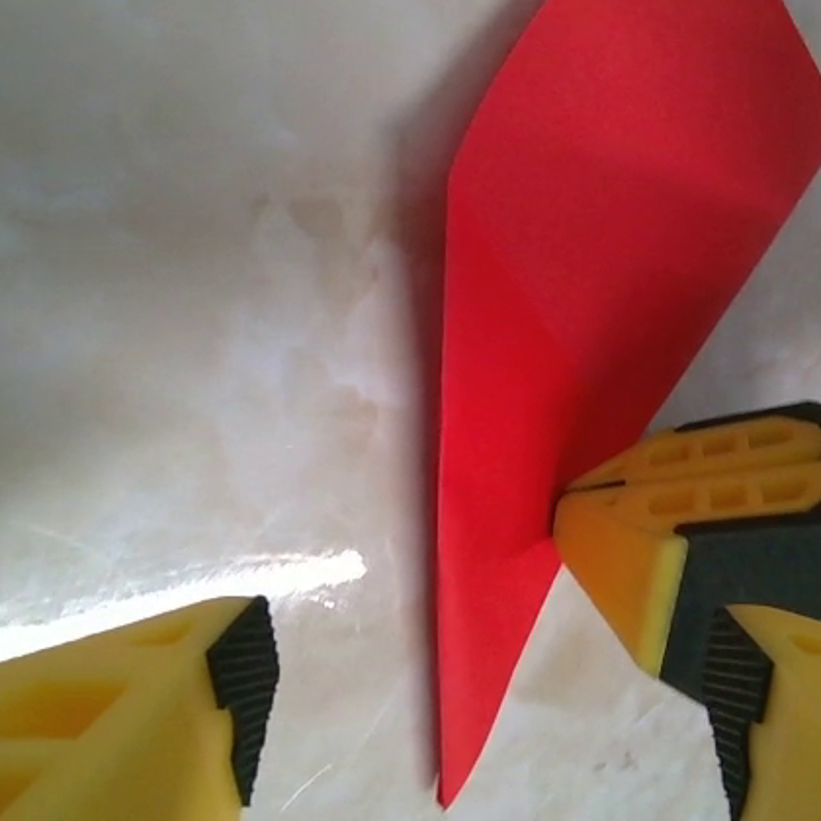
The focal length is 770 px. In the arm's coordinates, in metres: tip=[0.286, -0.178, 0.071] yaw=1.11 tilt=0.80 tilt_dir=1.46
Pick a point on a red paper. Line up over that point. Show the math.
Red paper: at (648, 137)
Spot straight below the gripper: (265, 505)
Offset right in the picture ≈ 0.097 m
Offset up in the picture ≈ 0.067 m
Picture right, in the arm's axes = (cos(yaw), sin(yaw)) = (cos(1.11), sin(1.11)) = (0.445, 0.896)
Picture up, in the arm's axes = (-sin(yaw), cos(yaw)) = (-0.896, 0.445)
Move = offset right × picture right + offset up × picture up = 0.097 × (0.445, 0.896) + 0.067 × (-0.896, 0.445) = (-0.017, 0.117) m
Target = tip + move = (0.286, -0.178) + (-0.017, 0.117) = (0.269, -0.061) m
Distance to move = √((-0.017)² + 0.117²) = 0.118 m
Lined up before moving (within 0.02 m)? 0.118 ≥ 0.02, so no
